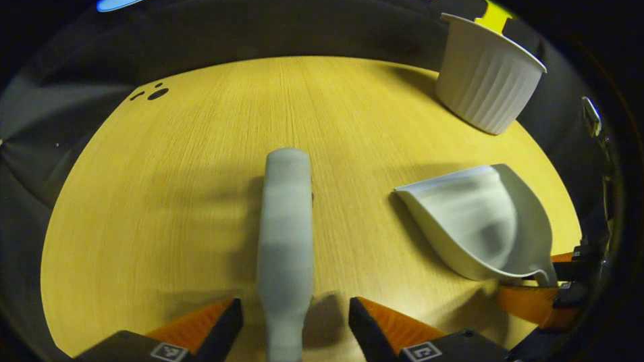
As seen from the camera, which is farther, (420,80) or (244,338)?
(420,80)

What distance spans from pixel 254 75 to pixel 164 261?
0.405 m

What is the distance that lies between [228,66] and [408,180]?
1.604 ft

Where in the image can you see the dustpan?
(477, 222)

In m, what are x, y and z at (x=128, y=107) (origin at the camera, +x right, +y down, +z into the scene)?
(-0.448, -0.231, 0.336)

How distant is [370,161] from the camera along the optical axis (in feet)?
0.805

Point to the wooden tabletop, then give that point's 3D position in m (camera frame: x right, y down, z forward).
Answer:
(183, 182), at (-0.157, -0.002, 0.211)

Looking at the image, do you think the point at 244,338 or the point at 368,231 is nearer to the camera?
the point at 244,338

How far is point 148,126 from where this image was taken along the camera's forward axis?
0.279 meters

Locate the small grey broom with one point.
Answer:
(286, 243)

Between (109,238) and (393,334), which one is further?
(109,238)

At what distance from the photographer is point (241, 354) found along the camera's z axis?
0.110 m

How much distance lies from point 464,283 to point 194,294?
26.4cm

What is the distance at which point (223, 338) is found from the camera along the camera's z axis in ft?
0.252

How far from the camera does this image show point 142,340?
41 mm

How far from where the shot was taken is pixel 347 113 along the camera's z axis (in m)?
0.304

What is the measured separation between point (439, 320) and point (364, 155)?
0.712 feet

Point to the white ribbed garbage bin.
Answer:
[486, 74]

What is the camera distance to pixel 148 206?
0.188m

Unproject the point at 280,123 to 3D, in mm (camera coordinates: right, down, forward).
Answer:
(-54, -89, 280)

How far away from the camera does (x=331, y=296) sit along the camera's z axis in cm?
15.2
